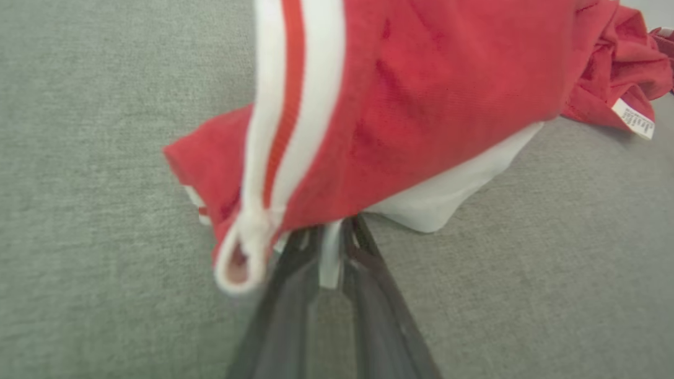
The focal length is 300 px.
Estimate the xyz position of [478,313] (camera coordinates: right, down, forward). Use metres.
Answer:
(0.054, 0.047, 0.114)

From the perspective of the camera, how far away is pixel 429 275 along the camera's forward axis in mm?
115

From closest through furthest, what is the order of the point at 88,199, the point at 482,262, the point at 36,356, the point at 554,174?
the point at 36,356 → the point at 88,199 → the point at 482,262 → the point at 554,174

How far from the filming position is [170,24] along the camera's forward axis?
0.16 m

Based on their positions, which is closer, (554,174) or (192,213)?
(192,213)

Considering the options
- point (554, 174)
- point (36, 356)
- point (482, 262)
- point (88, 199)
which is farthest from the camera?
point (554, 174)

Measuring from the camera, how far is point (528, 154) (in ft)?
0.61

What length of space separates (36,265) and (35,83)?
0.269 ft

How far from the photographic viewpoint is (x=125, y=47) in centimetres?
13.7

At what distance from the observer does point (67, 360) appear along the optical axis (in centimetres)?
6.7

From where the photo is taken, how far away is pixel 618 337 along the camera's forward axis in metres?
0.13

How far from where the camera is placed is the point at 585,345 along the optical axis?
12.2 centimetres

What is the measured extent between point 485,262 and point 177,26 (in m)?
0.20

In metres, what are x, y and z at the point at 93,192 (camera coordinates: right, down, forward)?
(-0.081, 0.001, 0.092)

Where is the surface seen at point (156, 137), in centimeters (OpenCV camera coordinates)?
(-7.0, -2.0, 11.1)

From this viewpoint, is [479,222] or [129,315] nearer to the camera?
[129,315]

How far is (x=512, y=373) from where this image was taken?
105mm

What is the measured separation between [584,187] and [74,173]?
259mm

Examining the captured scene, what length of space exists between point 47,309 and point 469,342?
0.13 metres

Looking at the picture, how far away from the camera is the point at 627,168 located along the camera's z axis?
22.6 cm

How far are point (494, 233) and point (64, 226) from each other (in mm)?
166

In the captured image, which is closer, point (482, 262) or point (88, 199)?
point (88, 199)

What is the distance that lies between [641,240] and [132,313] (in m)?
0.26
